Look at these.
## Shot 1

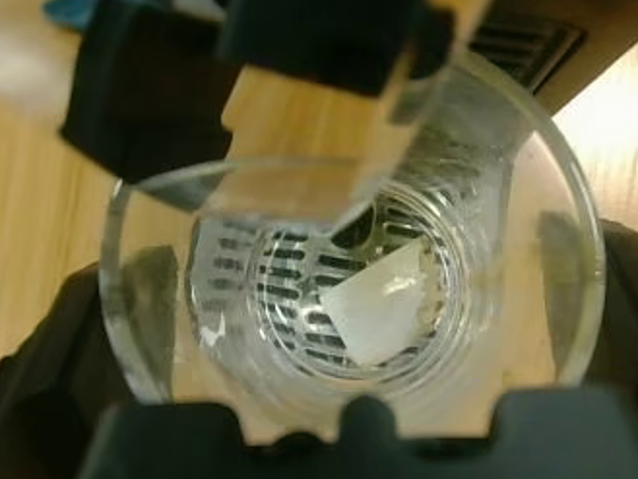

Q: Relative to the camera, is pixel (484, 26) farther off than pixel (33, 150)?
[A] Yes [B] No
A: [B] No
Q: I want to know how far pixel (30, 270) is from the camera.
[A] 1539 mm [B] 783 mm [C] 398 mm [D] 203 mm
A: [D] 203 mm
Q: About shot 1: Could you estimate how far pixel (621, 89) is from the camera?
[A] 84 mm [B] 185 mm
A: [B] 185 mm
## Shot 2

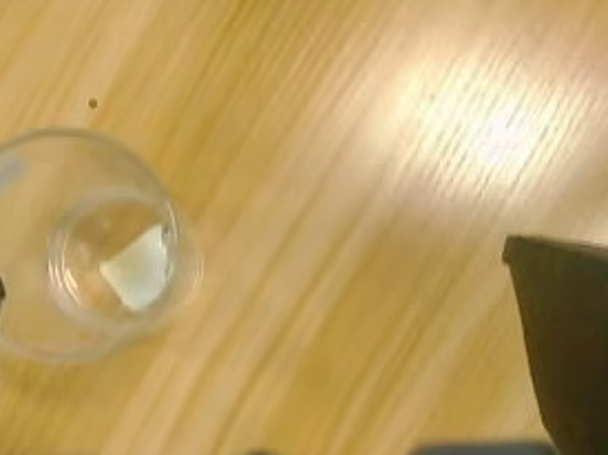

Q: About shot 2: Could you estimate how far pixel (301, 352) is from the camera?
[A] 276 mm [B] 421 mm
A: [A] 276 mm
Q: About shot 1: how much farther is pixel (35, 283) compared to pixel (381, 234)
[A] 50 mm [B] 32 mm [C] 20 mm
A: [A] 50 mm
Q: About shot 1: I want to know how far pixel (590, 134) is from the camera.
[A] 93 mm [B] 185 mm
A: [B] 185 mm
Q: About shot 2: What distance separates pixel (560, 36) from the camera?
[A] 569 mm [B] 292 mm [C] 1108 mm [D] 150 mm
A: [B] 292 mm
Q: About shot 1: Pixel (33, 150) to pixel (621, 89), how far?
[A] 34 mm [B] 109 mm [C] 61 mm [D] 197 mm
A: [D] 197 mm
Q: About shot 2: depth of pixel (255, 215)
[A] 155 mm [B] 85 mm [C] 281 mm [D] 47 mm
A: [C] 281 mm
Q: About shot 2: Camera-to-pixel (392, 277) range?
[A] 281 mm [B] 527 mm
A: [A] 281 mm
